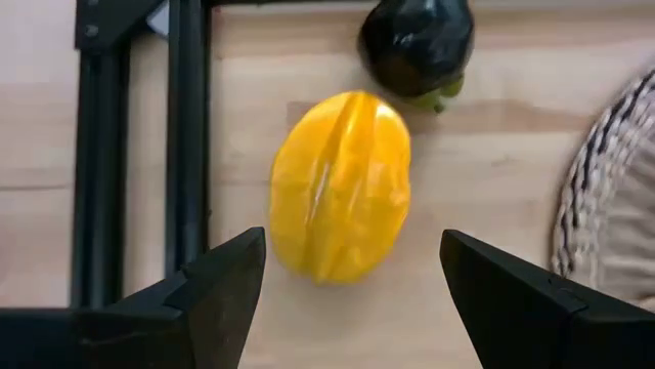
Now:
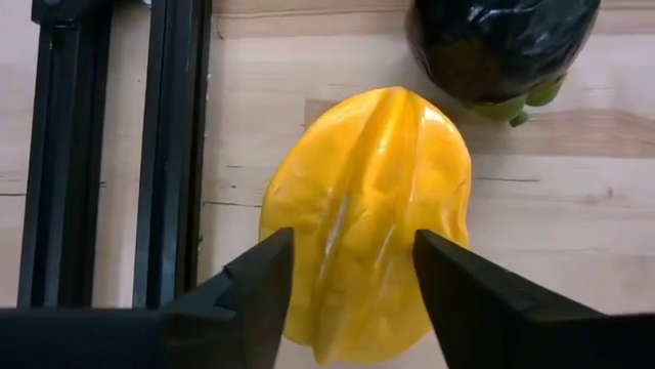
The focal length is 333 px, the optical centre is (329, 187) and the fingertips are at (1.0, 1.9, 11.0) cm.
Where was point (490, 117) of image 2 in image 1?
[420, 107]
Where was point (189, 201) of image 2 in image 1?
[203, 183]
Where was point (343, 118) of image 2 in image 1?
[321, 115]
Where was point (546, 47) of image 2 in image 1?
[443, 58]
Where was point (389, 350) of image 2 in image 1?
[362, 269]
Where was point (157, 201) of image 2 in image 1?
[180, 185]
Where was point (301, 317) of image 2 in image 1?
[298, 252]
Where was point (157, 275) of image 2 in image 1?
[182, 241]
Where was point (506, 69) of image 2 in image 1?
[422, 73]
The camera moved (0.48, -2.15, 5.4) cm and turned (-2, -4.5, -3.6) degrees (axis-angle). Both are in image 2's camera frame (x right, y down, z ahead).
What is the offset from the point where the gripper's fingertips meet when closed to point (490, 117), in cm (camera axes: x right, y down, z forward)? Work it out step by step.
In image 1: (420, 107)
Lens distortion: small
Without the rotation = (420, 107) rotated by (2, 4.5, 3.6) degrees = (455, 99)
Disparity in x = 455 − 490 = -35 px
Pixels from centre = 455 − 329 = 126 px
Depth = (focal length × move right − pixels from centre × move ahead) ÷ disparity = (333 × 0.48 − 126 × 5.4) ÷ (-35) = (159.84 − 680.4) ÷ (-35) = -520.56 ÷ (-35) = 14.9 cm
Right of the camera = (x − centre x) × depth ÷ focal length = (490 − 329) × 14.9 ÷ 333 = 7.2 cm
Down from the camera = (y − centre y) × depth ÷ focal length = (117 − 187) × 14.9 ÷ 333 = -3.1 cm
From the fingertips = (right, down, depth) − fingertips = (7.2, -3.1, 14.9) − (1.0, 1.9, 11.0) = (6.2, -5.0, 3.9) cm
Between the fingers? no
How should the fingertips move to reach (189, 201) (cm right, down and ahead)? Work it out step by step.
In image 1: (203, 183)
Lens distortion: small
Without the rotation = (203, 183) rotated by (2, 4.5, 3.6) degrees = (233, 165)
Disparity in x = 233 − 189 = 44 px
Pixels from centre = 233 − 329 = -96 px
Depth = (focal length × move right − pixels from centre × move ahead) ÷ disparity = (333 × 0.48 − (-96) × 5.4) ÷ 44 = (159.84 − (-518.4)) ÷ 44 = 678.24 ÷ 44 = 15.4 cm
Right of the camera = (x − centre x) × depth ÷ focal length = (189 − 329) × 15.4 ÷ 333 = -6.5 cm
Down from the camera = (y − centre y) × depth ÷ focal length = (201 − 187) × 15.4 ÷ 333 = 0.6 cm
From the fingertips = (right, down, depth) − fingertips = (-6.5, 0.6, 15.4) − (1.0, 1.9, 11.0) = (-7.5, -1.3, 4.4) cm
Between the fingers? no
